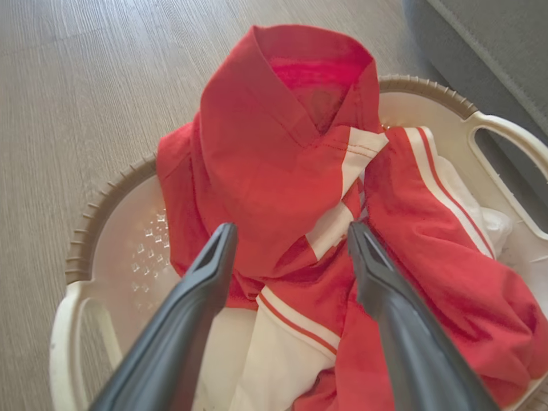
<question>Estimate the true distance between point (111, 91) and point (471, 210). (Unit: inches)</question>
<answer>18</answer>
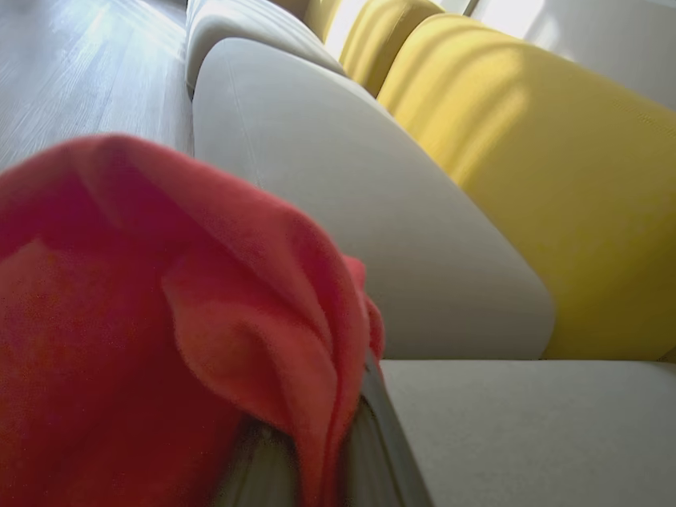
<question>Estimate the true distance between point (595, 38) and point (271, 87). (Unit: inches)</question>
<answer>35</answer>
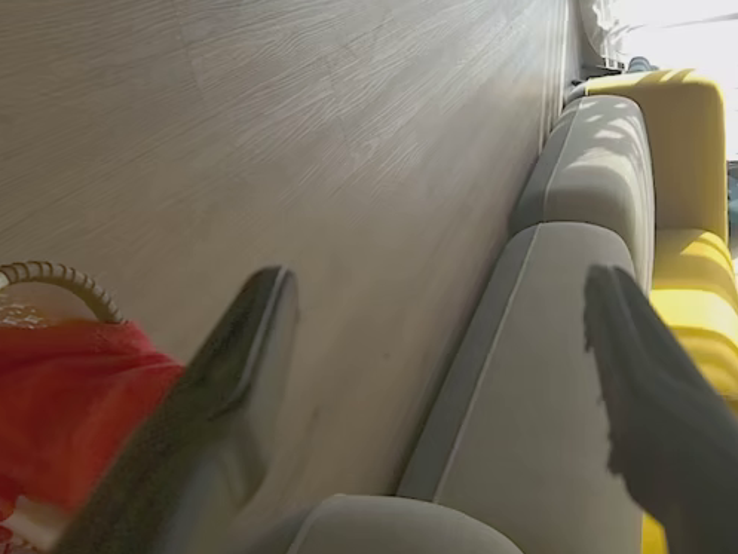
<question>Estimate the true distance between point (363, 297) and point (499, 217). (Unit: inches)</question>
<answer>35</answer>
